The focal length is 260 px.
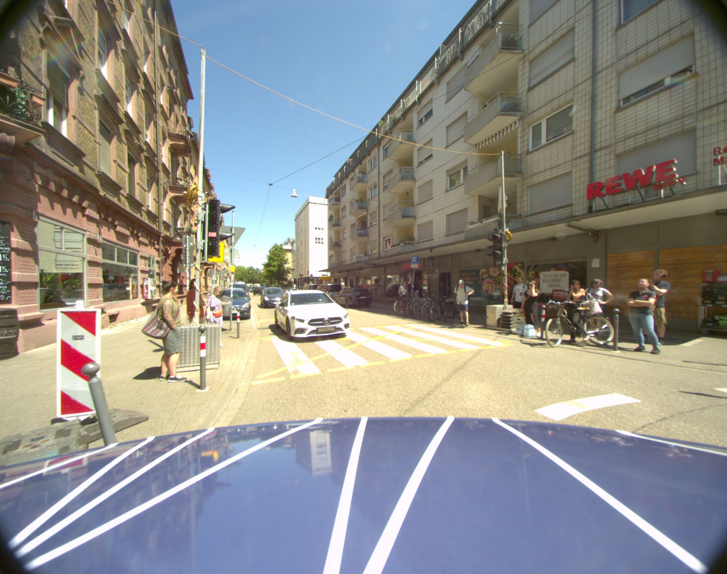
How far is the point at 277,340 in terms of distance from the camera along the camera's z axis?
811cm

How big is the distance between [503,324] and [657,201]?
18.9 feet

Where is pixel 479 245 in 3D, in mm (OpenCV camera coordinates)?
(5545, -2133, 12351)

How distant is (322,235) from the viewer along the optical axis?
5109 cm

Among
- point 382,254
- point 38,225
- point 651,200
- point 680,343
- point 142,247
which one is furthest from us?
point 382,254

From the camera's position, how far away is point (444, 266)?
16591mm

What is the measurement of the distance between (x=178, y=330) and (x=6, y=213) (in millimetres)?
4962

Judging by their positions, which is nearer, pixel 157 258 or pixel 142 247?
pixel 142 247

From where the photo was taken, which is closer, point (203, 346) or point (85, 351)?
point (203, 346)

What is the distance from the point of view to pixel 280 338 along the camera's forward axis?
8.43 metres

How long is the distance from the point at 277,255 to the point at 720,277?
234ft

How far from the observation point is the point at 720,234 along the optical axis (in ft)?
22.8

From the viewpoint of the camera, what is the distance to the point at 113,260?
37.2 ft

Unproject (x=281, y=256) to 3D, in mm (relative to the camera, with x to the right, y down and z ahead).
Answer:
(-22664, -9043, 68991)

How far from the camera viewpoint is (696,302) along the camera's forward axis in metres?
7.31

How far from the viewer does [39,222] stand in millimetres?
6299

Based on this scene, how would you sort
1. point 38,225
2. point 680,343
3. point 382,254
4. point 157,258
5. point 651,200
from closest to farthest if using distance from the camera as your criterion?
point 38,225 → point 680,343 → point 651,200 → point 157,258 → point 382,254

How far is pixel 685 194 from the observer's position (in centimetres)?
720

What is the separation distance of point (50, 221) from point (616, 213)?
15598 millimetres

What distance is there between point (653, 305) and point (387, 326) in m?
7.61

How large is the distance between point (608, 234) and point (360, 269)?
835 inches

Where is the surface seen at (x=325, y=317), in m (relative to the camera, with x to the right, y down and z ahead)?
(-1.12, 0.79, 7.16)

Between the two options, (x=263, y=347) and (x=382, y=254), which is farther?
(x=382, y=254)
